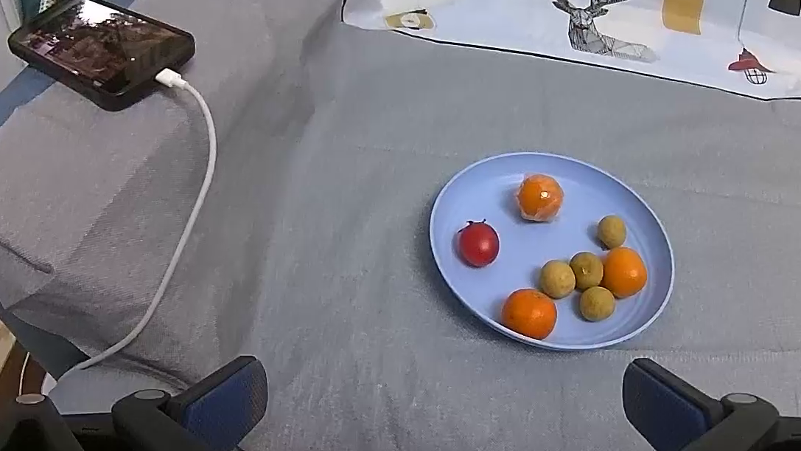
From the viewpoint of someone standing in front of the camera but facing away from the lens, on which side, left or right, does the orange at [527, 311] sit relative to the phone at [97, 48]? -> Right
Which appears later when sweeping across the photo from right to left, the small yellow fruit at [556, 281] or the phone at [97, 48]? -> The phone
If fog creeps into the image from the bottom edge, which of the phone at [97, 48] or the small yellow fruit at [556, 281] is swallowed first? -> The small yellow fruit
